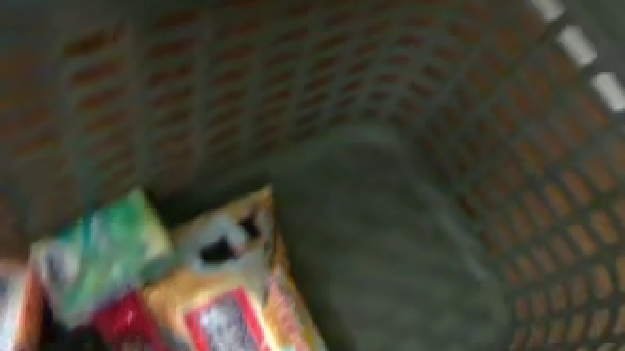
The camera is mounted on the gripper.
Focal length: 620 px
> Under 16 cm from the camera, point (603,8)?
A. No
B. Yes
A.
> Under 70 cm from the camera, point (605,8)?
A. Yes
B. No
A.
> Under 20 cm from the camera, point (121,104)?
A. No
B. Yes
A.
> Under 20 cm from the camera, point (231,87)?
A. No
B. Yes
A.
> Under 30 cm from the camera, point (38,227)?
A. Yes
B. No
B.
> Under 65 cm from the camera, point (17,233)?
A. Yes
B. No
A.
